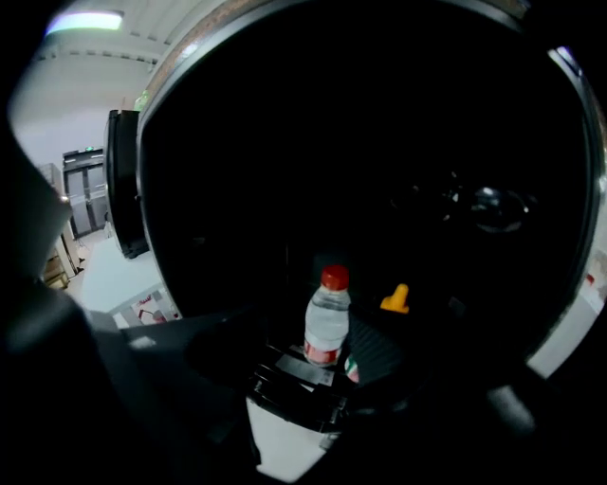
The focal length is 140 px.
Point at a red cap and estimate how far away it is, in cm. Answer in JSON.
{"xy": [336, 277], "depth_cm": 14.6}
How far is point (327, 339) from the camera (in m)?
0.156
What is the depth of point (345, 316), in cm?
15.4
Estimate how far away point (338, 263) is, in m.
0.371
